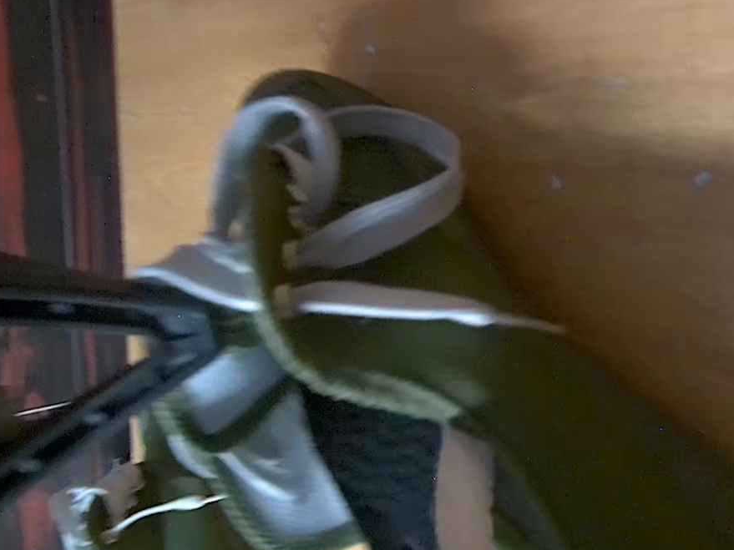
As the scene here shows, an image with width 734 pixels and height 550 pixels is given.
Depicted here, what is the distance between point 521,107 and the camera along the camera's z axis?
0.583ft

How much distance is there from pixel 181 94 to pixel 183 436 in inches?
13.38

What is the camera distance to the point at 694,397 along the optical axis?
13.6cm

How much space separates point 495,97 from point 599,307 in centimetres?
7.6

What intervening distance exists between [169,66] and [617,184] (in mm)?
401

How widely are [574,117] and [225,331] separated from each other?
0.114 meters

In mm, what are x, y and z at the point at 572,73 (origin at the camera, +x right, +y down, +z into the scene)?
(62, -56, 161)

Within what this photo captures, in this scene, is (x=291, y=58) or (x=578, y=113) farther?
(x=291, y=58)

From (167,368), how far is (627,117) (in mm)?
135

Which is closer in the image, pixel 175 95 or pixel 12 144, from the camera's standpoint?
pixel 175 95

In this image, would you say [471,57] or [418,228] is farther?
[471,57]

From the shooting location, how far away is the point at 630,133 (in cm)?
14.6

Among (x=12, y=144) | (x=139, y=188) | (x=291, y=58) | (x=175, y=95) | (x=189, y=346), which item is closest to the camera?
(x=189, y=346)

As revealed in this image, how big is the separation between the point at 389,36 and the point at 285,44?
0.094 m

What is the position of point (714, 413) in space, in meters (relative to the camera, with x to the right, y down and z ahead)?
(0.089, 0.033, 0.132)

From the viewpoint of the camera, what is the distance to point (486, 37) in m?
0.188

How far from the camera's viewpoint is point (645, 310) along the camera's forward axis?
0.479 ft

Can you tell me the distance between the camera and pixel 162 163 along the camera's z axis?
49.7 cm

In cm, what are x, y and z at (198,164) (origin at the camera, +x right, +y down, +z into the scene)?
(-11.7, -7.4, 42.9)

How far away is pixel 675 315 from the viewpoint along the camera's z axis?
13.9 cm

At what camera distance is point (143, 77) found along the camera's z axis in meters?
0.525

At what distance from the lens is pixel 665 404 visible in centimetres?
14.3

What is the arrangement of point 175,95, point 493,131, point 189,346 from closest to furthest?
point 189,346 < point 493,131 < point 175,95
